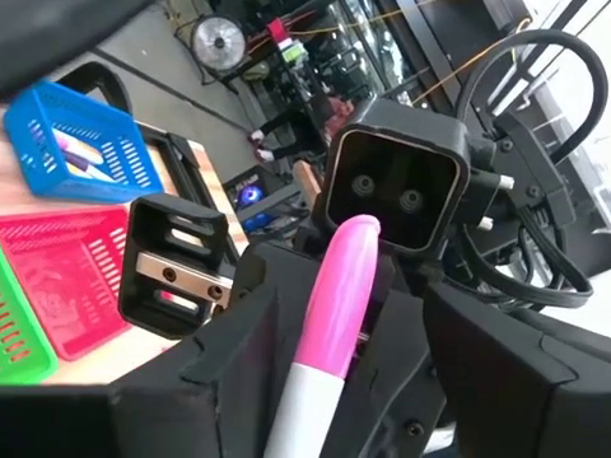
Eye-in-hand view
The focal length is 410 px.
jaw tip to the pink marker at pixel (337, 300) distance: 1.5 cm.
